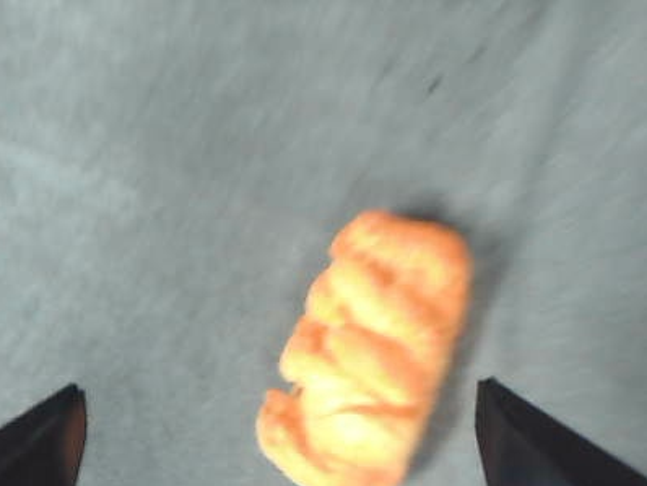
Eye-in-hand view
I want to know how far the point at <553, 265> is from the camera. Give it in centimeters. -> Roughly 29.0 centimeters from the viewpoint.
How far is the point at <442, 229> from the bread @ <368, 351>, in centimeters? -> Close to 5.8 centimeters.
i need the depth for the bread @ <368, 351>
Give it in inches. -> About 10.5 inches.
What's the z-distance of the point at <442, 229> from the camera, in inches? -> The depth is 11.4 inches.
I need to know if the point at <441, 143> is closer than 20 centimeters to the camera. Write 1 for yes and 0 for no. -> 0
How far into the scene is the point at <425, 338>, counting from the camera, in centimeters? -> Approximately 27.1 centimeters.
